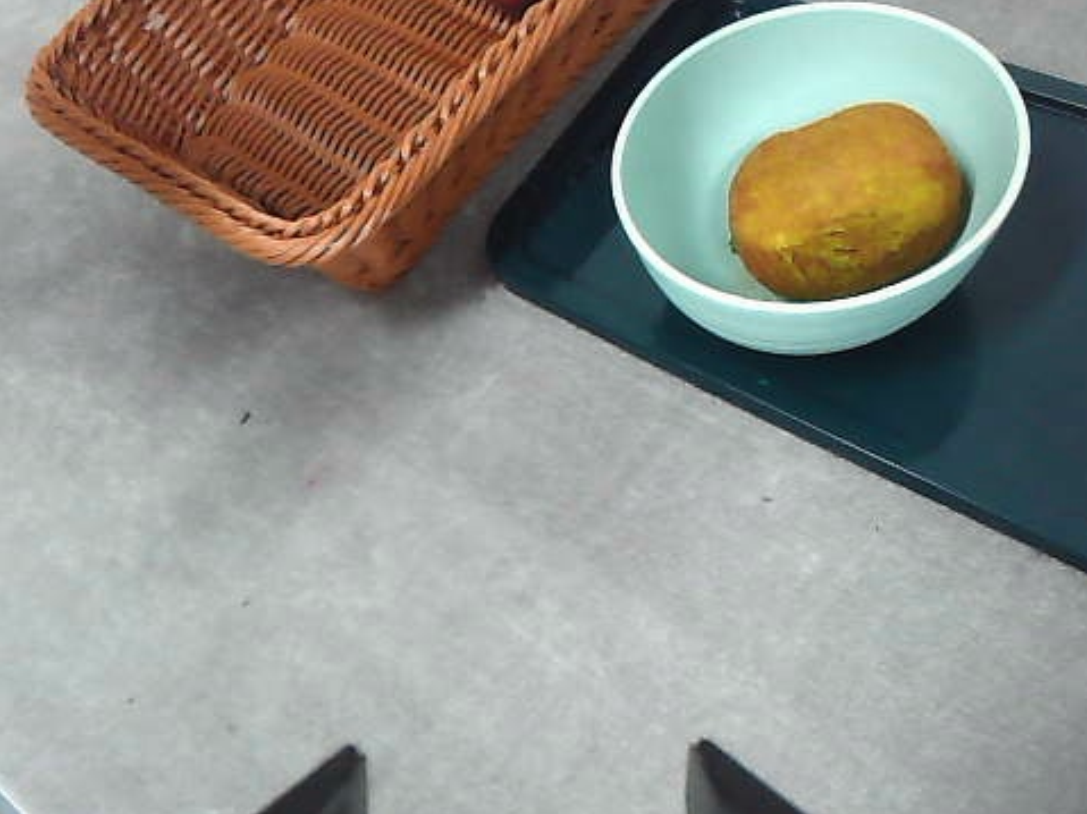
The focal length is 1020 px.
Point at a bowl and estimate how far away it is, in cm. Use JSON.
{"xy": [772, 71], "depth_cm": 34.3}
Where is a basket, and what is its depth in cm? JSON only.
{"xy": [318, 125], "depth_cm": 43.4}
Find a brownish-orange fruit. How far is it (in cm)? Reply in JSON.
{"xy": [849, 200], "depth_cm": 31.0}
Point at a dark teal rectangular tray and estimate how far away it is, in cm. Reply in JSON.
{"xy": [1051, 404], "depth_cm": 31.4}
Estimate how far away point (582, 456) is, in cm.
34.8
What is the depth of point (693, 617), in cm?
31.5
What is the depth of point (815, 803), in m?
0.28
